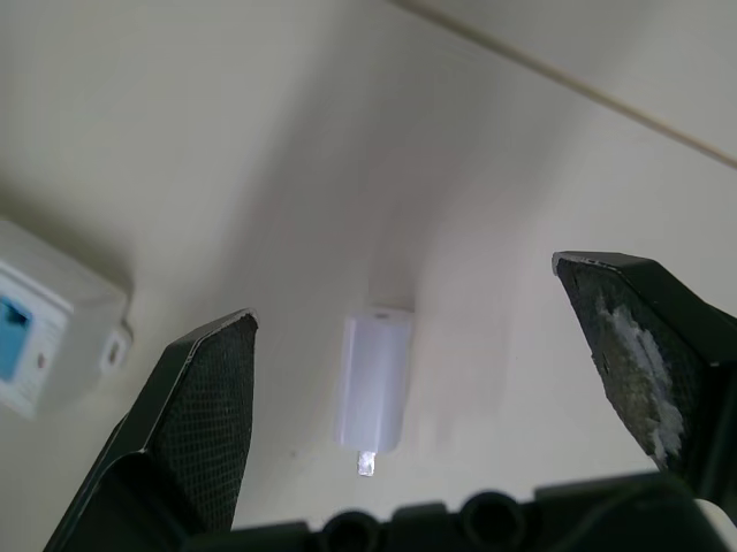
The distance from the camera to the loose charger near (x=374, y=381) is 165 millimetres.
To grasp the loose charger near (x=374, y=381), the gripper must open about 26 millimetres.
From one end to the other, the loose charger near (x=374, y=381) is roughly 66 millimetres.
